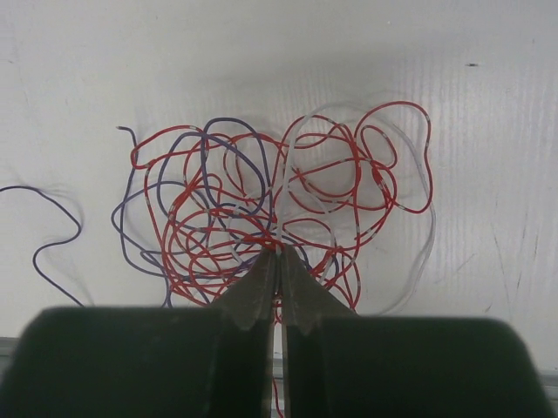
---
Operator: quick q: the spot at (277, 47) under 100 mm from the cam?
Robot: no
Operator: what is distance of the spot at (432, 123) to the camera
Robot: 187 mm
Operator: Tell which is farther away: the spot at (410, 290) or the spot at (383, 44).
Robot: the spot at (410, 290)
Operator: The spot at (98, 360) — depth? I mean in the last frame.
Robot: 30 mm
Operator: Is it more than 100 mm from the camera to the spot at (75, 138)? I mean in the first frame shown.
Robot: yes
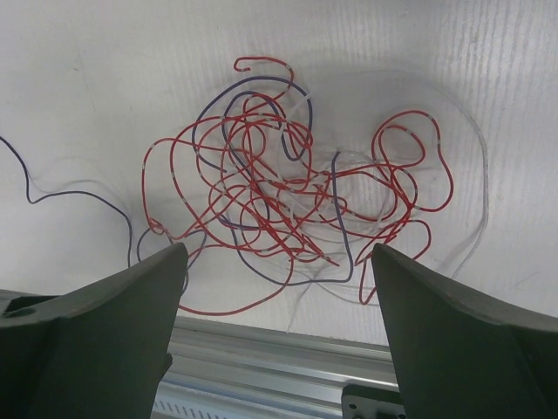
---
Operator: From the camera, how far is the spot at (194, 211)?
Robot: 264 mm
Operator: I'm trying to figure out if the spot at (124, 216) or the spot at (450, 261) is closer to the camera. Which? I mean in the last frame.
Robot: the spot at (450, 261)
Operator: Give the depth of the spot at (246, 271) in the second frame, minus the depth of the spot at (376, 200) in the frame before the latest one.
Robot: 71 mm
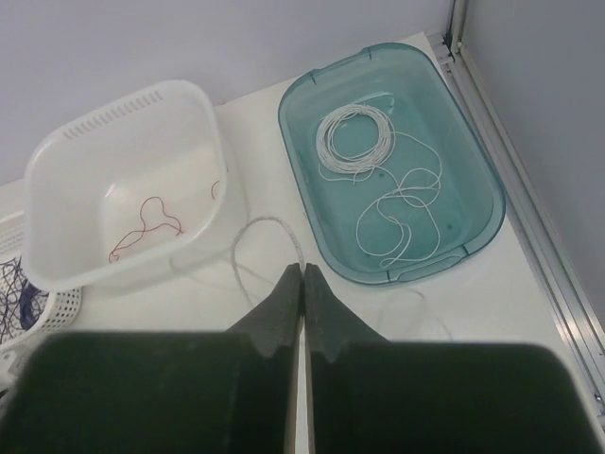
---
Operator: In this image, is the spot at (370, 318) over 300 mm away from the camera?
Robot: yes
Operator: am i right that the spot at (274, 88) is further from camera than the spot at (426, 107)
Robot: yes
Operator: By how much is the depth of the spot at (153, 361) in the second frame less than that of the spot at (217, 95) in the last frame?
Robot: 605 mm
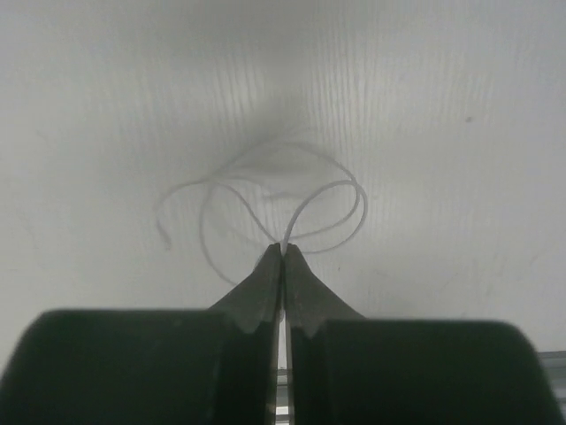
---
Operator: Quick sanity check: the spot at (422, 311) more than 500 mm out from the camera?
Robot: no
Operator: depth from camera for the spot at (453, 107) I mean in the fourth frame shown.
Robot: 209 mm
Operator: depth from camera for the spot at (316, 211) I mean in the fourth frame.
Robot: 231 mm
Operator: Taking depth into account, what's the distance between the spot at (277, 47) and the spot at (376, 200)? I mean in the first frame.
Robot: 106 mm
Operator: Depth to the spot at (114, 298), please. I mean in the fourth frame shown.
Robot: 254 mm
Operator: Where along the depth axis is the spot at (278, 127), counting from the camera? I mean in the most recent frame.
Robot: 213 mm
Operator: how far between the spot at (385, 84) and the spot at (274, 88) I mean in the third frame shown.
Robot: 217 mm
